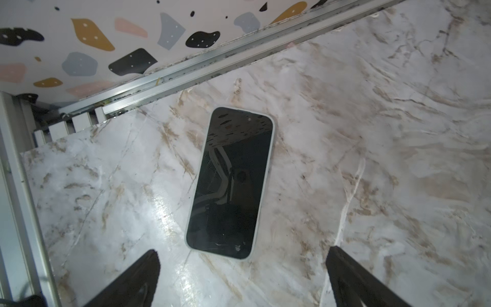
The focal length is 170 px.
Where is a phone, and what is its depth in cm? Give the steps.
Location: (224, 214)
Opposite edges: (198, 175), (263, 189)
Apparent size = sqrt((263 - 198)^2 + (189 - 175)^2) = 66 px
Physical size: about 7.2 cm
Distance = focal length * physical size / apparent size = 170 * 7.2 / 66 = 18.5 cm
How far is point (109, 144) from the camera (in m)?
0.197
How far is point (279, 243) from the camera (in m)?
0.190
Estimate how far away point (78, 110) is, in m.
0.237
